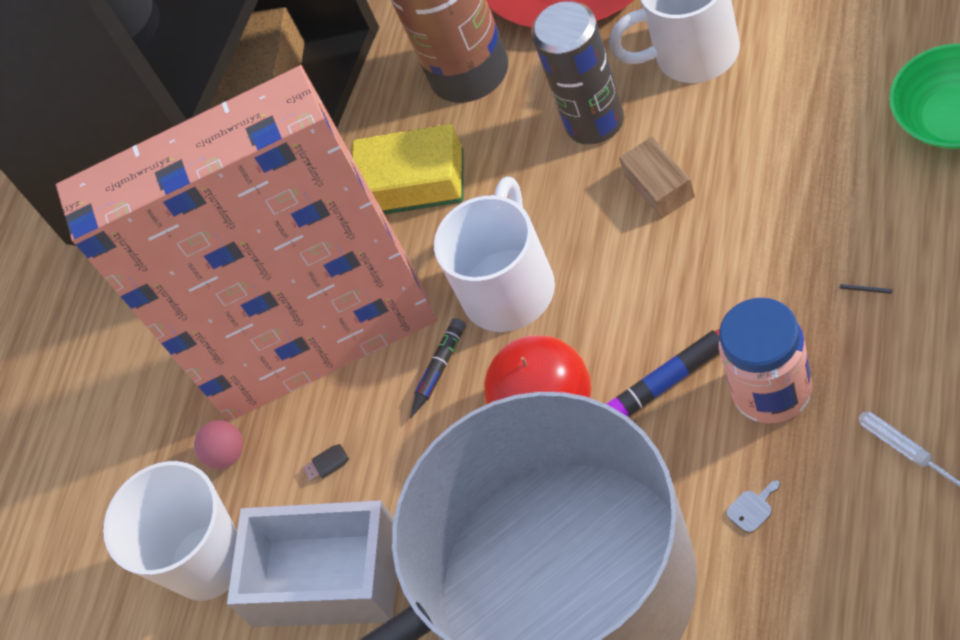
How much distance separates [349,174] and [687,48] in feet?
1.168

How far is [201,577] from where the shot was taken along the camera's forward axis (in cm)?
123.9

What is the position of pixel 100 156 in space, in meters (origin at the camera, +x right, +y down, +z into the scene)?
(-0.310, -0.134, 1.333)

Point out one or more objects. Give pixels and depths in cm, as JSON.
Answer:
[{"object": "sponge", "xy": [412, 168], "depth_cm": 140.2}, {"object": "cup", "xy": [172, 529], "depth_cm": 130.2}]

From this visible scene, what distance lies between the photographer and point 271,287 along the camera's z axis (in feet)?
4.099

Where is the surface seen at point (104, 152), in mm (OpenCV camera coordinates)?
(-305, -136, 1325)

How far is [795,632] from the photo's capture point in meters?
1.150

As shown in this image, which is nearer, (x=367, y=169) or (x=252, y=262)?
(x=252, y=262)

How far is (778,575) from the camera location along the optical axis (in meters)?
1.174

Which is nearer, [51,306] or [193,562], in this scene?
[193,562]

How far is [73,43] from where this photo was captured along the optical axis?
3.894ft

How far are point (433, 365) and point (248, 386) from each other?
153 mm

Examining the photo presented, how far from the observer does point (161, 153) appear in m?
1.151

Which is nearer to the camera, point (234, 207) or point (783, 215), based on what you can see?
point (234, 207)

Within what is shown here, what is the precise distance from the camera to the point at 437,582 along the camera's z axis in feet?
3.996

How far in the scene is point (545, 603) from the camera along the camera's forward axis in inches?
47.48

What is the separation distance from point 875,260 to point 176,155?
0.546m

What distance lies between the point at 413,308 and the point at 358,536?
19.3 cm
